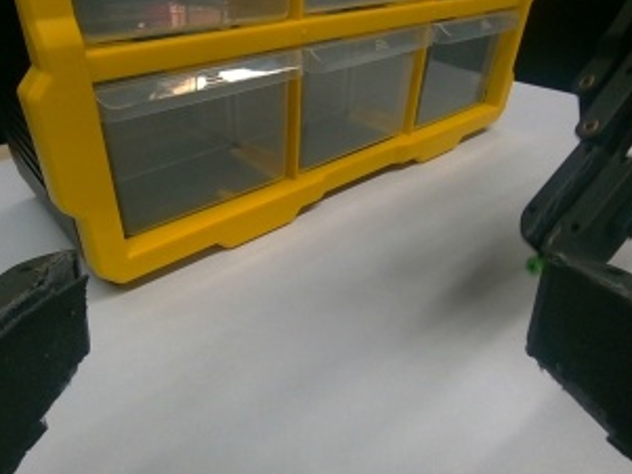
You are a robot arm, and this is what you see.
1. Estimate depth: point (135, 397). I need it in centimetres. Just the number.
18.5
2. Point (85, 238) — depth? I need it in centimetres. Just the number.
20.4
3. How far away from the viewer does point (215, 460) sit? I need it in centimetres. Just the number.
16.7
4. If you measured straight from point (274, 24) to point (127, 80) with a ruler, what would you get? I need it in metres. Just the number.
0.084
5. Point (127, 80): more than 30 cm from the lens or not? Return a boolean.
False
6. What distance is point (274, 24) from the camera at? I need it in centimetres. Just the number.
23.1
